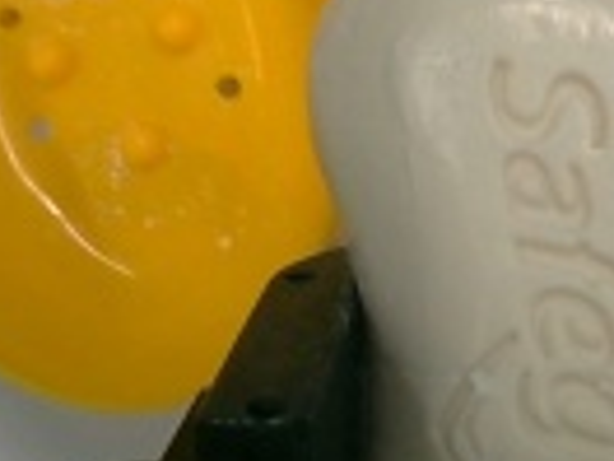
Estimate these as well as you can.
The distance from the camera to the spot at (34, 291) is 0.16 m.
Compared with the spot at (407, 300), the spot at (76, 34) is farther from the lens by 0.09 m.
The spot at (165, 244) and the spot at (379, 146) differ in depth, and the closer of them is the spot at (379, 146).
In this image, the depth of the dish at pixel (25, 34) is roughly 0.17 m.
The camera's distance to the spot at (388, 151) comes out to 0.08 m.
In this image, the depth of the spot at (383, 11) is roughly 0.08 m.
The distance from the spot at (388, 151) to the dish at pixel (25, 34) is 0.11 m.
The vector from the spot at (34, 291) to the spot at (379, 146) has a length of 0.09 m.
